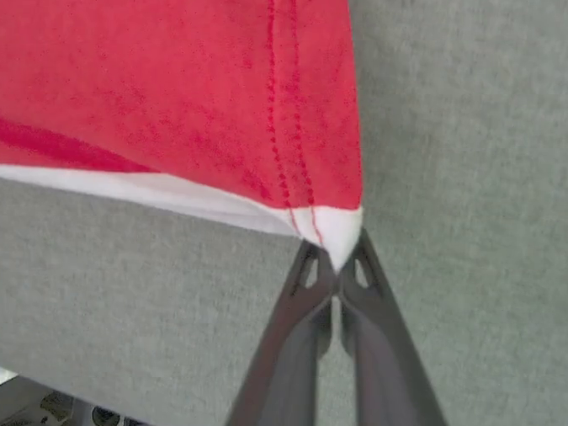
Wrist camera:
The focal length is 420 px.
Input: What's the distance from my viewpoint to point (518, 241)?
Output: about 11.9 centimeters
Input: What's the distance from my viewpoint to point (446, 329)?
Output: about 12.5 centimeters
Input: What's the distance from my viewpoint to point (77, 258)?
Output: about 16.3 centimeters
